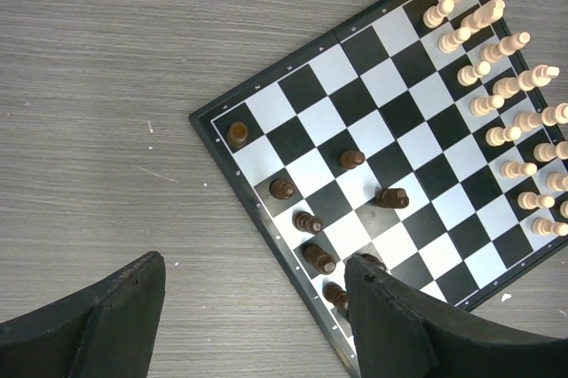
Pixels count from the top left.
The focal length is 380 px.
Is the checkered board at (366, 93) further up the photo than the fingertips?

Yes.

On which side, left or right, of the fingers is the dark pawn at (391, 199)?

Right.

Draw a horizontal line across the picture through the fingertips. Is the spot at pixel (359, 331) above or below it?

Below.

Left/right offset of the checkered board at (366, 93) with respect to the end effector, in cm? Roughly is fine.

9 centimetres right.

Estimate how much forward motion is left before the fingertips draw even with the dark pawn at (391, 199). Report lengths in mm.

~123 millimetres.

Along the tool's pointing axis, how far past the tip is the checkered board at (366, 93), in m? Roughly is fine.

~0.21 metres.

